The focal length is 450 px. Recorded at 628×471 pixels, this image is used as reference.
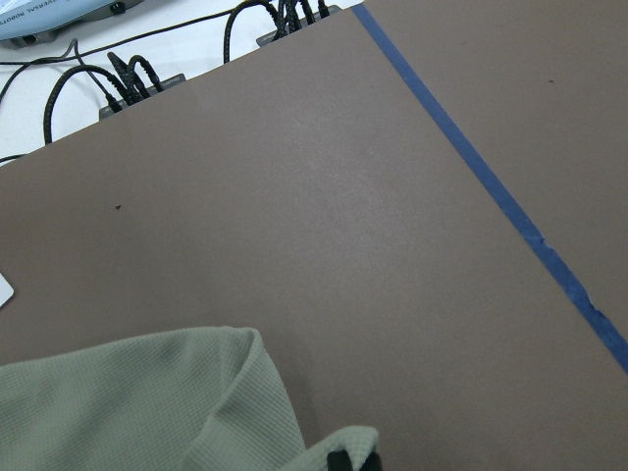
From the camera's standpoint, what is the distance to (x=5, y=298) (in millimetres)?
280

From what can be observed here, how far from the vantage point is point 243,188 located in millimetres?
292

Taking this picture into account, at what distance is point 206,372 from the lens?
0.240 m

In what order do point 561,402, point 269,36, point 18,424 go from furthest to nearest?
point 269,36, point 18,424, point 561,402

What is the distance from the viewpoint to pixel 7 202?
31.2cm

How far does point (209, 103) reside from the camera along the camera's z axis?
0.326 metres

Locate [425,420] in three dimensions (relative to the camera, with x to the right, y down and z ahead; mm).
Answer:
(54, 91, 221)

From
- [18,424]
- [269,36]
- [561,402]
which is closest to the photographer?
[561,402]

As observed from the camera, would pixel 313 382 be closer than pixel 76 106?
Yes

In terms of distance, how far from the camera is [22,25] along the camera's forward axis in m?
0.516

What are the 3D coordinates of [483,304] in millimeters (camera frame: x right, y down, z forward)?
(89, 38, 241)

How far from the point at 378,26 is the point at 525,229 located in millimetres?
185

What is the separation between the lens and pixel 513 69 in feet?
0.999

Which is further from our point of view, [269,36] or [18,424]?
[269,36]

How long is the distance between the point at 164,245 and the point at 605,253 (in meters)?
0.253

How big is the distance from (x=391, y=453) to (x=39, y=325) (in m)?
0.213

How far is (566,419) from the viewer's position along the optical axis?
0.701 ft

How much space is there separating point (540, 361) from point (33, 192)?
331mm

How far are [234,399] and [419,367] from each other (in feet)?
0.308

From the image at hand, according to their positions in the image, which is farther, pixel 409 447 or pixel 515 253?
pixel 515 253

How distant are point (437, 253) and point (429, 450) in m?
0.102

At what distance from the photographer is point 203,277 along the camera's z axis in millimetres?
268

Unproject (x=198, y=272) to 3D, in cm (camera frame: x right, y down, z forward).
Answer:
(-6.9, 2.3, 27.0)
